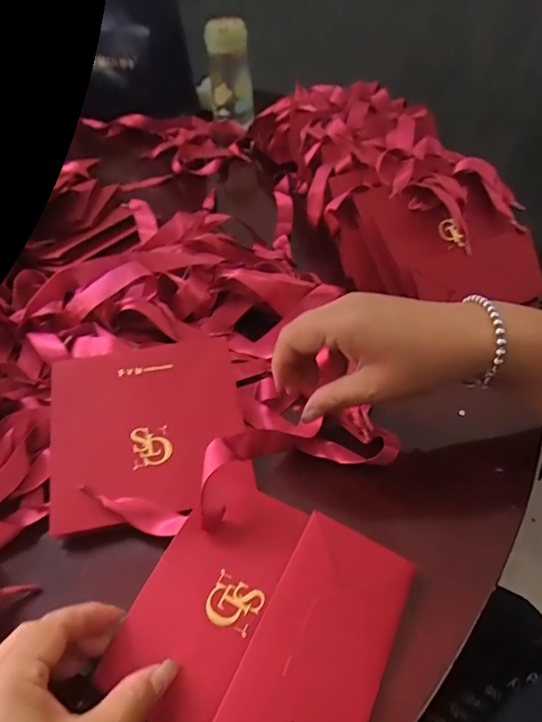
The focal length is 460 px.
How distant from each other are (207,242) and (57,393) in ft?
0.722

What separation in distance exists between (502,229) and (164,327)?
1.099 feet

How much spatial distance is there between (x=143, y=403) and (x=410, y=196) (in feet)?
1.052

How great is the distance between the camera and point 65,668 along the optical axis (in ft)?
0.804

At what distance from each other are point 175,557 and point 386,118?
562 millimetres

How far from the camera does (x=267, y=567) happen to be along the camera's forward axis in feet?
0.905

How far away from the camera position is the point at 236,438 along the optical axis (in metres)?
0.304

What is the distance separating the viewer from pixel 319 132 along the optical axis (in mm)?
578

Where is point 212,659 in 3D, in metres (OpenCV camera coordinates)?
(-0.032, 0.162, 0.243)

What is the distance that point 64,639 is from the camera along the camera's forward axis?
0.217m

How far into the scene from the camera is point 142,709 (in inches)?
8.05

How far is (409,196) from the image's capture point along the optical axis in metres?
0.464

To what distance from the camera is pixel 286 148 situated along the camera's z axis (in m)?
0.694

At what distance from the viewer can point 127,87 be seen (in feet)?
2.720

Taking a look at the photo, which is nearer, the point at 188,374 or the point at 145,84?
the point at 188,374

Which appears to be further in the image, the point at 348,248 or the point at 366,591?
the point at 348,248

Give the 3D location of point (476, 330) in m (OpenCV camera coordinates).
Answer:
(0.119, -0.017, 0.273)

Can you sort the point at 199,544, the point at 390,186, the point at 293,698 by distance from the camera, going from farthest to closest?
the point at 390,186, the point at 199,544, the point at 293,698

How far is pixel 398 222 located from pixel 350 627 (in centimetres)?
36.0

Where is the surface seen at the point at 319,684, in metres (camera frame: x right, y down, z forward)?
(0.025, 0.168, 0.232)

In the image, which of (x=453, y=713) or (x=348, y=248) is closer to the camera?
(x=453, y=713)

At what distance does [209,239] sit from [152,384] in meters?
0.194

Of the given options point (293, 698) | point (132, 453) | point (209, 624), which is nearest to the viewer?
point (293, 698)
